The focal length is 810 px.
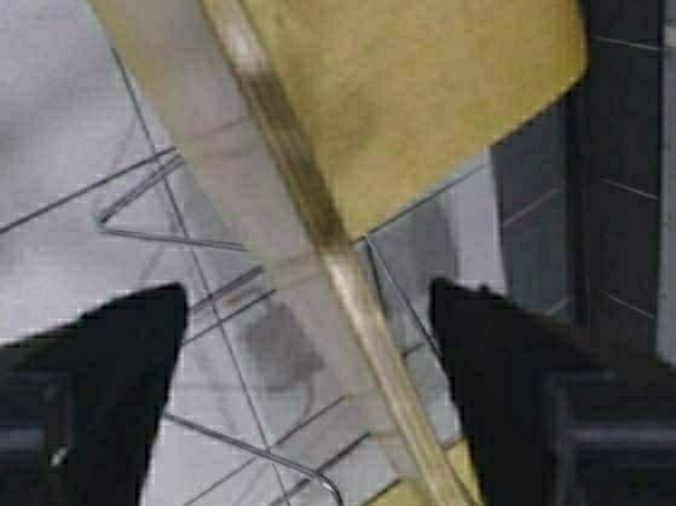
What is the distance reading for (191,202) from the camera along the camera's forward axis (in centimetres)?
100.7

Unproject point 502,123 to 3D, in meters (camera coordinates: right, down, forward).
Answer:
(0.146, -0.115, 0.718)

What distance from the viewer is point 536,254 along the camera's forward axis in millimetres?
1487

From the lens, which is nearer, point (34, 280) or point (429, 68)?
point (429, 68)

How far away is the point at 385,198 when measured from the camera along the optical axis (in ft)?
2.28

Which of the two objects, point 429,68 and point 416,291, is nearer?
point 429,68

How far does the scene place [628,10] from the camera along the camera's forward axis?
1204mm

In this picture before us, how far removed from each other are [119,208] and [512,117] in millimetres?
480

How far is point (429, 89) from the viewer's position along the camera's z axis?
2.176ft

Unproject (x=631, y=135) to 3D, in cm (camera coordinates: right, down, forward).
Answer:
(49.7, -19.9, 137.5)

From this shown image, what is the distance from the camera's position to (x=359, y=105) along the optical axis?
0.64 metres

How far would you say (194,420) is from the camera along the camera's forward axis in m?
1.12

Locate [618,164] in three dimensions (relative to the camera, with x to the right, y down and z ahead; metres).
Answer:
(0.496, -0.156, 1.434)

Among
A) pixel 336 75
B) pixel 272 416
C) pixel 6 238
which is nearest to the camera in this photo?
pixel 336 75

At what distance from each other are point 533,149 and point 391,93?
78.6cm

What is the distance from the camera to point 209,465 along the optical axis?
1164mm

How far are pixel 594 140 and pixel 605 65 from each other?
175mm

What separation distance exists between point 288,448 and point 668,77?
0.82 meters

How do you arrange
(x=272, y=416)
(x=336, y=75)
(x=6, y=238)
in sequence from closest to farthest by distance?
(x=336, y=75), (x=6, y=238), (x=272, y=416)

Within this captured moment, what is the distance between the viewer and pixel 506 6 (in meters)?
0.66

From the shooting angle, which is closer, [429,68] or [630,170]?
[429,68]

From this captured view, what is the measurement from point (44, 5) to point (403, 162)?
42.8 centimetres

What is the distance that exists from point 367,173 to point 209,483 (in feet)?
2.24
